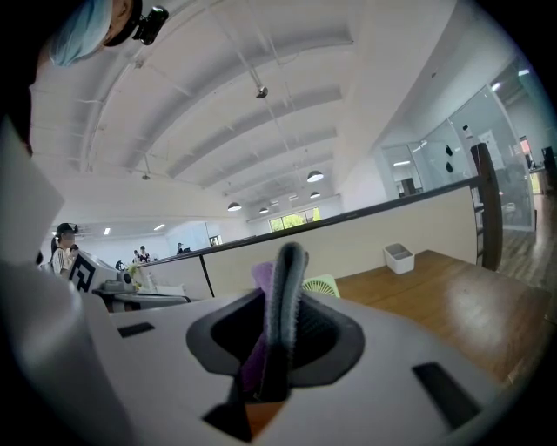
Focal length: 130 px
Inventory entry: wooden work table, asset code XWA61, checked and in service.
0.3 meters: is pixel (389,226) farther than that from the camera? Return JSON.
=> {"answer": true}
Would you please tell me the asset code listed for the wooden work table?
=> The asset code listed for the wooden work table is XWA61.
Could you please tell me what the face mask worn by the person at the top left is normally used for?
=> A face mask is normally used to cover the nose and mouth and limit the spread of germs or dust.
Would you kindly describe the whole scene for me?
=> This is a wide-angle view of a bright indoor space with a white ceiling, a low partition and glass walls on the right. In the foreground a gripper holds a soft purple and grey item, with a brown wooden surface and a small whitish container beyond it. People can be seen at the left, including one close to the camera at the top.
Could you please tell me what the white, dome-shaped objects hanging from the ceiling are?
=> They appear to be pendant lamps.
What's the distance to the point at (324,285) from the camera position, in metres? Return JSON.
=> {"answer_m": 0.34}
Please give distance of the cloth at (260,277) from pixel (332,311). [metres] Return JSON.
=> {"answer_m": 0.06}
